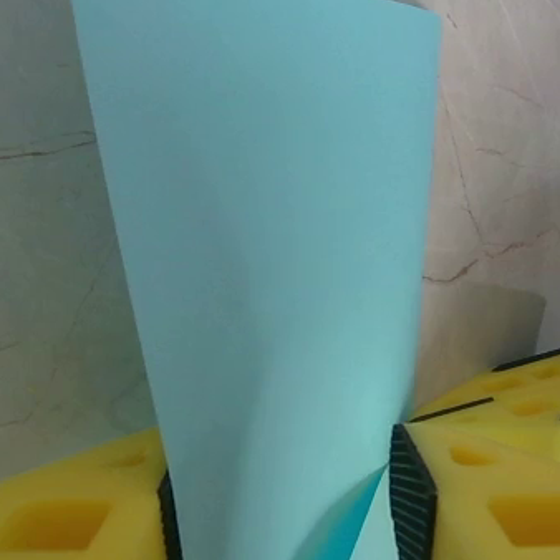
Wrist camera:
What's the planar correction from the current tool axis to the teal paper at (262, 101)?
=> left 0.005 m and up 0.044 m
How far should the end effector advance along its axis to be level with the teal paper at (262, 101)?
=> about 0.028 m
